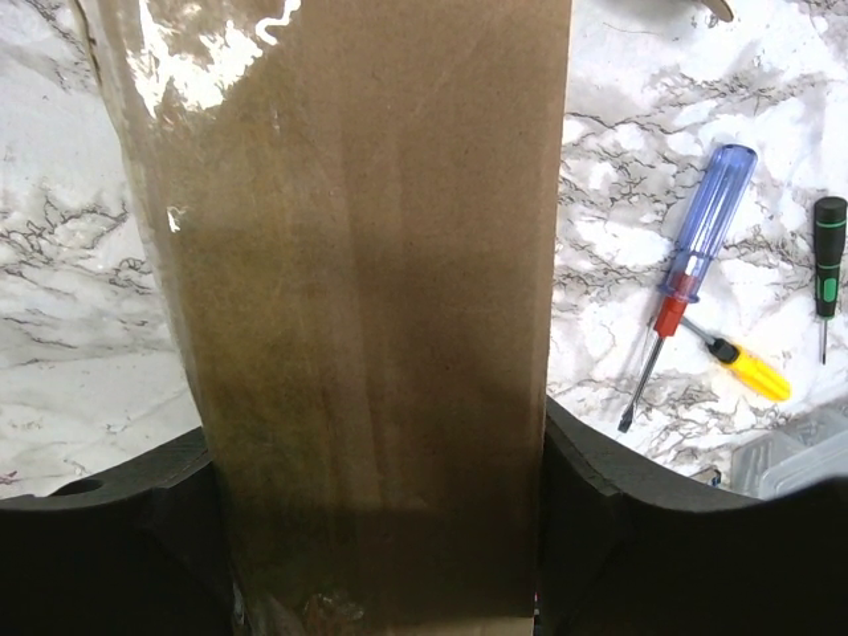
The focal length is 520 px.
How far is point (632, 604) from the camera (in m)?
0.062
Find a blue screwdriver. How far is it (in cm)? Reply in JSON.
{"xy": [732, 166], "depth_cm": 30.3}
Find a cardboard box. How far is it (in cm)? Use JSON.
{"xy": [342, 162], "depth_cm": 6.8}
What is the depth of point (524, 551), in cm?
10.2
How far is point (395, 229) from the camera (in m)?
0.072
